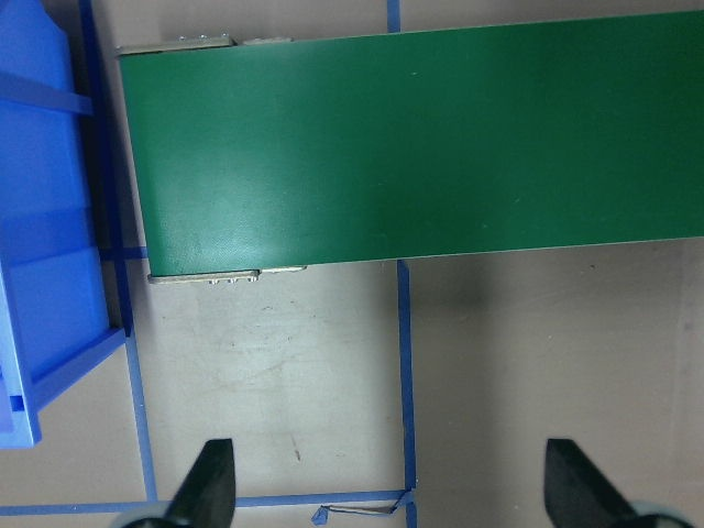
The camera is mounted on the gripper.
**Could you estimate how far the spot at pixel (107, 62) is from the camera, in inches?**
15.9 inches

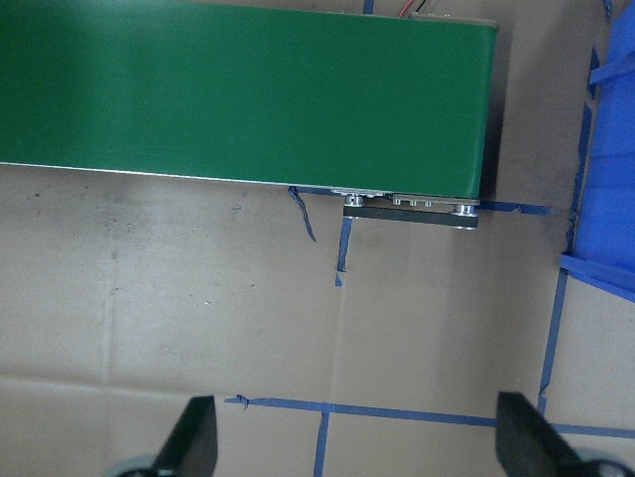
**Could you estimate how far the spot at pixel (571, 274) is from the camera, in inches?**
18.9 inches

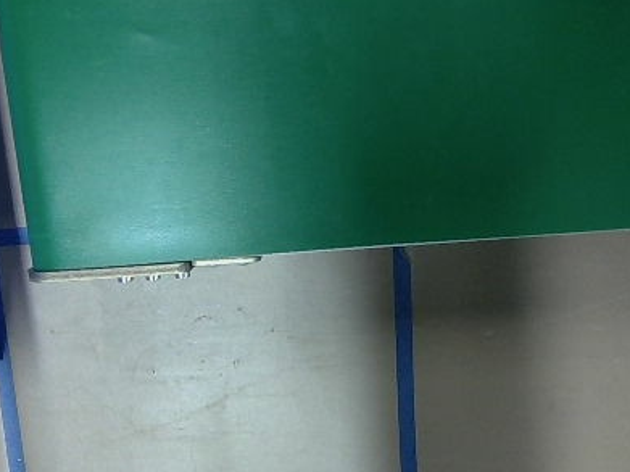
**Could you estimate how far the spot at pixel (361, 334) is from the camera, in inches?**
17.4 inches

